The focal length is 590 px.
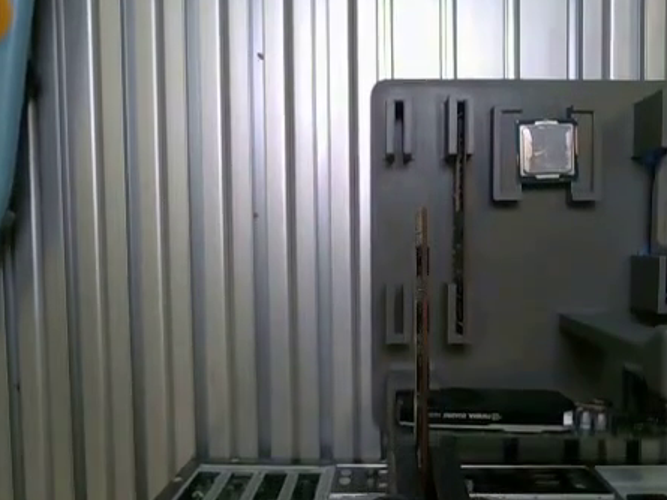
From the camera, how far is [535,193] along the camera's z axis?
0.355m

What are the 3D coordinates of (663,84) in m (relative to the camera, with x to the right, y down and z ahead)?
(0.201, -0.101, 0.350)

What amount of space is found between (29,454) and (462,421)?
28.0 centimetres

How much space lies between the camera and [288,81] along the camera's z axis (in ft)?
1.224

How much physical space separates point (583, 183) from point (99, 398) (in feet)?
1.077

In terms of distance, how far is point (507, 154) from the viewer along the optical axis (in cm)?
34.8

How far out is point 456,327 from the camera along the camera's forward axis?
34.1 cm

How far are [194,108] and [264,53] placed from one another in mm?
55

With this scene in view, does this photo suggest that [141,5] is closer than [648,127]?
No

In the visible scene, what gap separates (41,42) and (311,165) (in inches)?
7.22

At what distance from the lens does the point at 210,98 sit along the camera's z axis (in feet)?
1.236

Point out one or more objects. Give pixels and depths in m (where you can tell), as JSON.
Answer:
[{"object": "processor chip", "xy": [550, 150], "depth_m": 0.343}, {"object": "holder", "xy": [544, 306], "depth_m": 0.355}, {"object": "ram", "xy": [423, 322]}]

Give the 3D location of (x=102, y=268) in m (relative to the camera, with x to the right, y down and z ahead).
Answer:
(-0.144, 0.012, 0.382)

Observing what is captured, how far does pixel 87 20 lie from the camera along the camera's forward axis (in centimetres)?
38.3

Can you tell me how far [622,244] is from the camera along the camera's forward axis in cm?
35.1

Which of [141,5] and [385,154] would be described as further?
[141,5]

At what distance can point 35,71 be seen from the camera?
385mm
